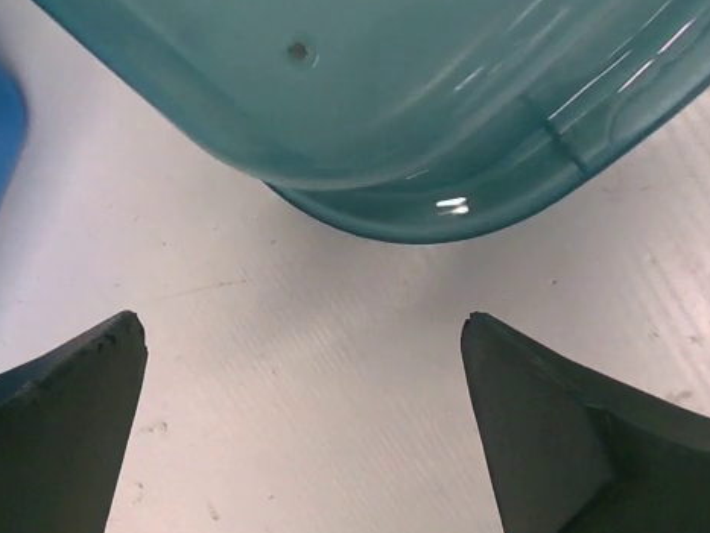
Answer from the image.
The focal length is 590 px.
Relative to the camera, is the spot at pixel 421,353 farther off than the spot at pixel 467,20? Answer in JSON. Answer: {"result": true}
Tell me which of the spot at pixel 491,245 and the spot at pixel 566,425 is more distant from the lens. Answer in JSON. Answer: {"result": "spot at pixel 491,245"}
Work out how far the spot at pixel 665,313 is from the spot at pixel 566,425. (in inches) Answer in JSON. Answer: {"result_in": 4.6}
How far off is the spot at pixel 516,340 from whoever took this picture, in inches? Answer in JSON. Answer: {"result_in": 4.8}
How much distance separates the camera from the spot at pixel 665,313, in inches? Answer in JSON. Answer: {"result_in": 7.5}
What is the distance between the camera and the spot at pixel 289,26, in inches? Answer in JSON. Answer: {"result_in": 7.9}
